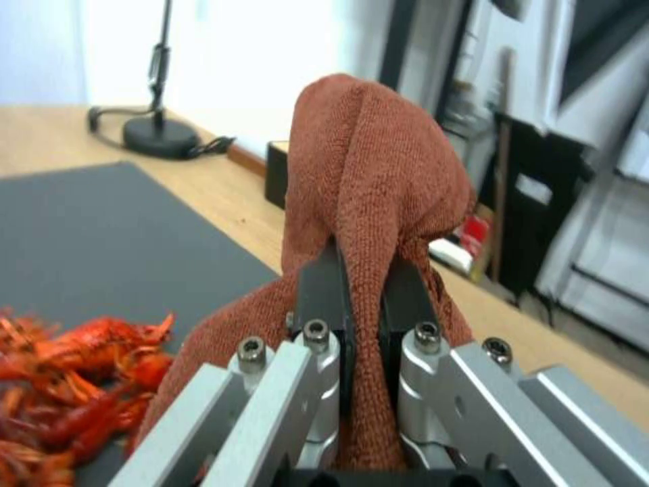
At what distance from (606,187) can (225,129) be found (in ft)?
7.64

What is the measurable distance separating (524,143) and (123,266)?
245.7 cm

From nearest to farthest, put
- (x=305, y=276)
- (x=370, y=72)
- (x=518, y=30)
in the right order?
(x=305, y=276)
(x=370, y=72)
(x=518, y=30)

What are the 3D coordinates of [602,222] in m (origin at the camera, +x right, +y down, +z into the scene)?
(1.768, -0.108, 2.085)

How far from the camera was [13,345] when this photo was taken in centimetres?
21.7

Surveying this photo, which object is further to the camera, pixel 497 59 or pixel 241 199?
pixel 497 59

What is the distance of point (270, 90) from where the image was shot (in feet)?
2.31

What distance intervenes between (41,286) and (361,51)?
64.8 centimetres

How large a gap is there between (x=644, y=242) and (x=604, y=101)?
27.33 inches

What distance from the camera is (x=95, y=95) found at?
1.09m

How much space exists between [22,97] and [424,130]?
1.31m

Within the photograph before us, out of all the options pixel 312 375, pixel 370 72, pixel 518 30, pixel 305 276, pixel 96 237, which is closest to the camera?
pixel 312 375

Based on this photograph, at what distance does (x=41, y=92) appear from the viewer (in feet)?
3.34

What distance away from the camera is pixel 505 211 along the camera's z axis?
235.1 cm

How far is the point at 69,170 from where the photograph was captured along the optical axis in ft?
1.74

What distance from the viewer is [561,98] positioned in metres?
0.96

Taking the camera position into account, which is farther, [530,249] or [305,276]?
[530,249]

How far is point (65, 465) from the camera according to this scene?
0.649ft

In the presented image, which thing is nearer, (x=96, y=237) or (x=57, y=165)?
(x=96, y=237)

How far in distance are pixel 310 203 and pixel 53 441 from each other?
203mm

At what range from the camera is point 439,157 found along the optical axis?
0.14 meters

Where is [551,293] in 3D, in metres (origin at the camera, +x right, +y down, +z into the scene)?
(1.624, 0.264, 2.340)

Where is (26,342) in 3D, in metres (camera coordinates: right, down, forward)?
(-0.204, 0.050, 0.223)
